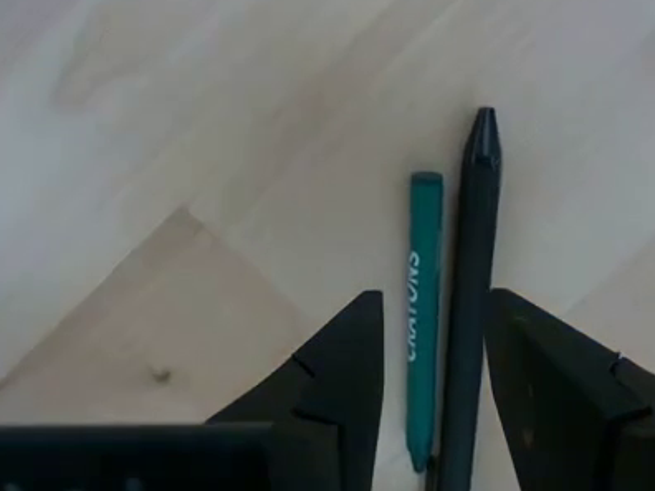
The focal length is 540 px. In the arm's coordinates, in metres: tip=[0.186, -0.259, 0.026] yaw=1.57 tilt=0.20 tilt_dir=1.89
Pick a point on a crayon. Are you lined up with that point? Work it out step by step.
Crayon: pixel (417, 311)
Spot straight below the gripper: (397, 264)
Error right in the image ≈ 0.005 m
Error up in the image ≈ -0.013 m
Image right, in the arm's axes = (cos(yaw), sin(yaw)) = (cos(1.57), sin(1.57)) = (0.001, 1.000)
Image up, in the arm's axes = (-sin(yaw), cos(yaw)) = (-1.000, 0.001)
Move = error right × image right + error up × image up = 0.005 × (0.001, 1.000) + (-0.013) × (-1.000, 0.001) = (0.013, 0.005) m
New position = tip + move = (0.186, -0.259) + (0.013, 0.005) = (0.199, -0.254) m
Distance to move = √(0.013² + 0.005²) = 0.014 m
Lined up (within 0.02 m)? 0.014 < 0.02, so yes
